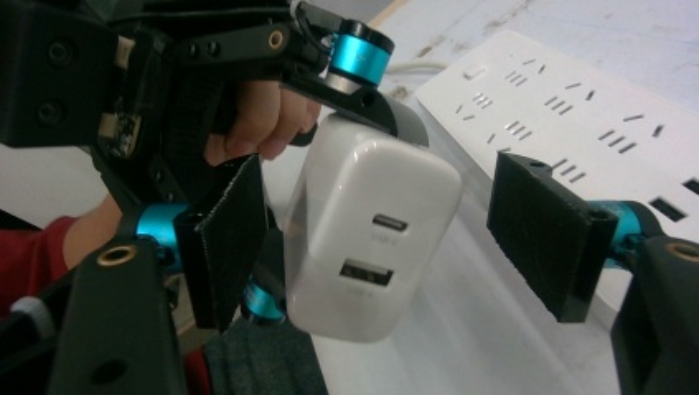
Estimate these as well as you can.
How much farther from the camera is the surface at column 501, row 313 than the surface at column 124, row 32 in centimetres? Number only. -> 4.5
Is the surface at column 612, row 89 out past 30 cm from the camera? Reply YES or NO. -> NO
Report the point-to-point distance between the surface at column 612, row 89 and the surface at column 350, row 167. Report lengths in centimetres. Number only. -> 18.6
What's the camera's distance to the surface at column 323, row 86 in centimetres? Number only. -> 9.8
